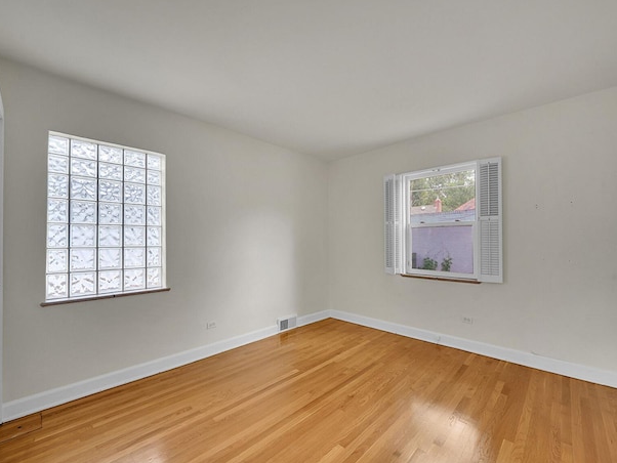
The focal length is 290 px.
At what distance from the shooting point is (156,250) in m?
3.04

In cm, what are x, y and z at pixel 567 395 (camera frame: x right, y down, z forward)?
(221, 140, 246)

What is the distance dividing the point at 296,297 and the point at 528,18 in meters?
3.83

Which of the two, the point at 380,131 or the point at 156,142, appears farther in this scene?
the point at 380,131

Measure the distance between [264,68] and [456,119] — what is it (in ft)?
7.45

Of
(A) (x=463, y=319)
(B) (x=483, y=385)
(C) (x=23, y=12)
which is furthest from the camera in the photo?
(A) (x=463, y=319)

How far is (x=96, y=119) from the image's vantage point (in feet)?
8.55

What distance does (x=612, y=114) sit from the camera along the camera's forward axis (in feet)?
8.75

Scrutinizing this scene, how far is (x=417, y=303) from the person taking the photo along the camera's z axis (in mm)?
3896

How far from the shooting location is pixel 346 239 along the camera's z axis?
4.79m

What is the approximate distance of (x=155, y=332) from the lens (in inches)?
114

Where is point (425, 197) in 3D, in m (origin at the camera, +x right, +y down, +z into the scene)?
(1.59, -0.46, 3.94)

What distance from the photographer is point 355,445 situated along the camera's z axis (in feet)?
6.14

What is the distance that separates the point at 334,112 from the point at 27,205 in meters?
2.85

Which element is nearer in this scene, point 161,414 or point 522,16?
point 522,16

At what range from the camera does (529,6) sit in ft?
5.64

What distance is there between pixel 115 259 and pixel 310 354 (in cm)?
227

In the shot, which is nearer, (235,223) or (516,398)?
(516,398)

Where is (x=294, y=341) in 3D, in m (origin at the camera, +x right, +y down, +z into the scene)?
(-0.18, 1.44, 3.75)

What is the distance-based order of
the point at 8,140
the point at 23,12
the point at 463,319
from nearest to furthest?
the point at 23,12 → the point at 8,140 → the point at 463,319

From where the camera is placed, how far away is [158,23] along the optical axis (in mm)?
1826

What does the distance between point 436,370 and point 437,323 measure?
0.88 m

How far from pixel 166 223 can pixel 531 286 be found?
3.89 metres
